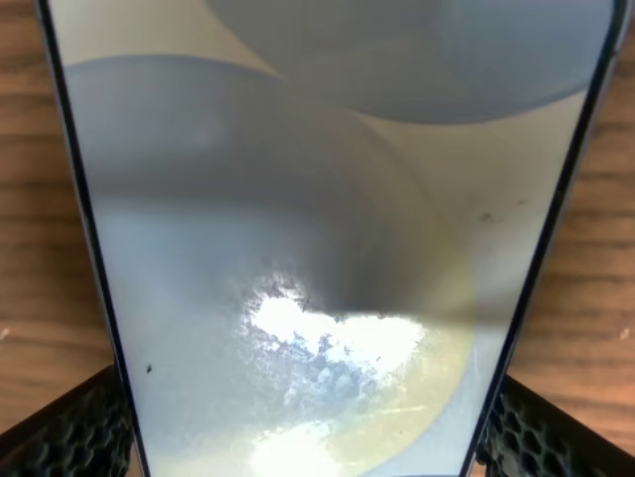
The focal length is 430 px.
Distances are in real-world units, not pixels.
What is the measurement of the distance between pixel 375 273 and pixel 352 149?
0.070 feet

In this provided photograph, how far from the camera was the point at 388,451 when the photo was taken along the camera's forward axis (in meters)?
0.09

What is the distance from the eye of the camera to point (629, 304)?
3.38 inches

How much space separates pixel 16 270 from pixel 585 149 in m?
0.11

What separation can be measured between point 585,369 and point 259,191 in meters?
0.08

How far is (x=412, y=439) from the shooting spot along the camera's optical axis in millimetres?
89

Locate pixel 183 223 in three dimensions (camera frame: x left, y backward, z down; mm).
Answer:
(21, -69, -2)

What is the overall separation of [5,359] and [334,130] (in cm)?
9.7

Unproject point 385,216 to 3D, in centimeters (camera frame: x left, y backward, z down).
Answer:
(-1.1, -6.7, -0.3)

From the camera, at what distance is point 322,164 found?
0.211ft

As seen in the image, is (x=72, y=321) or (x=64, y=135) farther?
(x=72, y=321)

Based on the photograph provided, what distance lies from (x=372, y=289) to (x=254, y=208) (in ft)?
0.08

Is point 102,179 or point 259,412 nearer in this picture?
point 102,179

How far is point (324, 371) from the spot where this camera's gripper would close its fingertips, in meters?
0.02

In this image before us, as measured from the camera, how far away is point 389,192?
66 mm

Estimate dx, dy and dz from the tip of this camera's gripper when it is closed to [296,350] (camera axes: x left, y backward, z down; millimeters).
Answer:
(3, 16, -13)

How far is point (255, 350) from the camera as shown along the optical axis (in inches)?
3.13

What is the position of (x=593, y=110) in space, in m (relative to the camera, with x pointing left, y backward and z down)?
(-0.039, -0.061, -0.018)

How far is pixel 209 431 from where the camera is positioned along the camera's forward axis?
3.52 inches

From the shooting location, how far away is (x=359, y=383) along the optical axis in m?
0.08

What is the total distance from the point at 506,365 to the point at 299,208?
0.05 m

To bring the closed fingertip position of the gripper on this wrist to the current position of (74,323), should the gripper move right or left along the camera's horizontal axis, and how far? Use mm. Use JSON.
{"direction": "left", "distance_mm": 53}

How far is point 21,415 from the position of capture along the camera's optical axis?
11.1 cm
